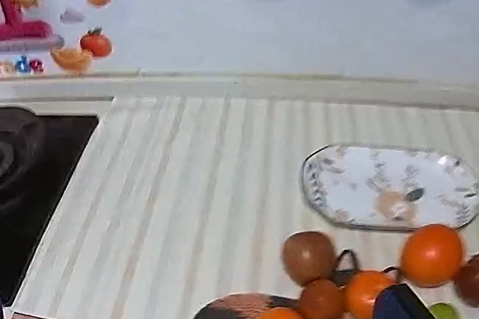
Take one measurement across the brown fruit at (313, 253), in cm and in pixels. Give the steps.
True size ≈ 6.5 cm
Opposite edges: (283, 265), (335, 246)
Size in the image = √((335 − 283)² + (265 − 246)²) = 55 px
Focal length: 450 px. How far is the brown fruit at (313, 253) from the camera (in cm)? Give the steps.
Depth = focal length × true size ÷ size in the image = 450 × 6.5 ÷ 55 = 53.2 cm
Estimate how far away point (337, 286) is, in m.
0.474
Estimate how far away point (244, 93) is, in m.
0.804
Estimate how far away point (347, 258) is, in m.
0.544
